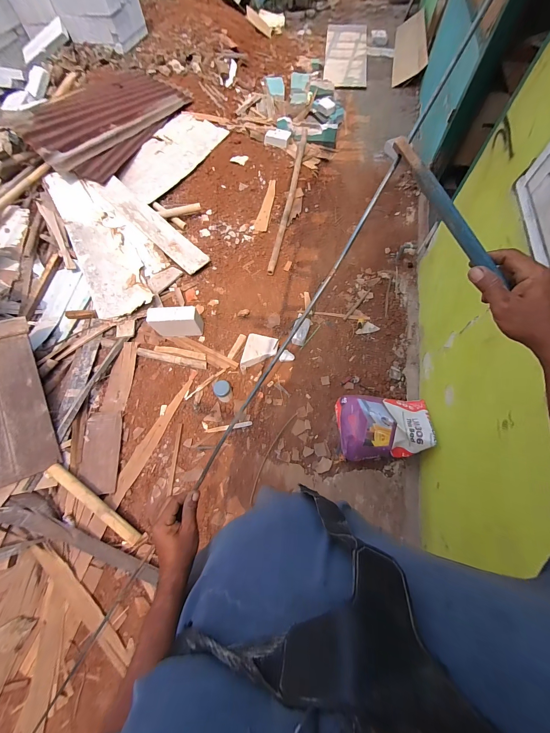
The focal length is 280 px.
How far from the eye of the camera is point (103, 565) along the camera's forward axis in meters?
1.253

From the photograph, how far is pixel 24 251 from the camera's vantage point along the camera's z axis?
1.902 meters

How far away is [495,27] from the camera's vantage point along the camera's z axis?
165.6 centimetres

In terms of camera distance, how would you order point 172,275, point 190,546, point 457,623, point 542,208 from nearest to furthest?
1. point 457,623
2. point 190,546
3. point 542,208
4. point 172,275

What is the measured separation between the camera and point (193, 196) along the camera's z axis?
7.518ft

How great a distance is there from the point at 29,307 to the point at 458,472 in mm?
2527

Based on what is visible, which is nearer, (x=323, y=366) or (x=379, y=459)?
(x=379, y=459)

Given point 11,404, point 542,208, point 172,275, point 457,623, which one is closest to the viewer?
point 457,623

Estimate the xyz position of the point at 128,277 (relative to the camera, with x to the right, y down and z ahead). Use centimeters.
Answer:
(-100.2, -61.0, 187.8)

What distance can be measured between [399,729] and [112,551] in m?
1.541

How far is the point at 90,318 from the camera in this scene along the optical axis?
177.3cm

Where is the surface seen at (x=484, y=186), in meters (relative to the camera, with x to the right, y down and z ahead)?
(1.013, -0.870, 1.331)

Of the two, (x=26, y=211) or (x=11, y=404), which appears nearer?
(x=11, y=404)

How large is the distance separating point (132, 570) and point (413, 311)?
6.935ft

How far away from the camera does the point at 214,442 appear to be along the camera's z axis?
1506 millimetres

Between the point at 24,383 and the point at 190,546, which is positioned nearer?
the point at 190,546

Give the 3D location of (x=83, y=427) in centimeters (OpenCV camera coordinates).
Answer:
(-103.5, 33.3, 149.2)

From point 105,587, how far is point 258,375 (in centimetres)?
122.2

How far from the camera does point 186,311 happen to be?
1.628 m

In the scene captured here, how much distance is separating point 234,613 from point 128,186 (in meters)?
2.823

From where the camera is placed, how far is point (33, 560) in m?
1.278

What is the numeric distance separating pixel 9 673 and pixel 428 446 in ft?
6.399

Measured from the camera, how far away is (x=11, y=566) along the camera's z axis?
124.8 centimetres
